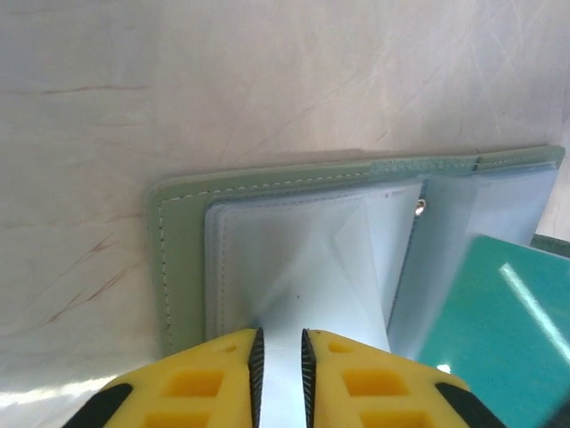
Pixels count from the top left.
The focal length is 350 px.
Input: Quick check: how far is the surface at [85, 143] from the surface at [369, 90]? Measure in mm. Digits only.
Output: 66
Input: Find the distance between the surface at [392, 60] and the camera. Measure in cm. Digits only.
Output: 8.8
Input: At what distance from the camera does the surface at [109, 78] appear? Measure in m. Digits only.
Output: 0.062
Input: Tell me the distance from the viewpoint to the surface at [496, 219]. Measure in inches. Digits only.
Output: 4.5
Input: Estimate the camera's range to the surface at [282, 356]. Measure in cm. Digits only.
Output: 9.9
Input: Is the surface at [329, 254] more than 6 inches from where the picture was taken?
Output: no
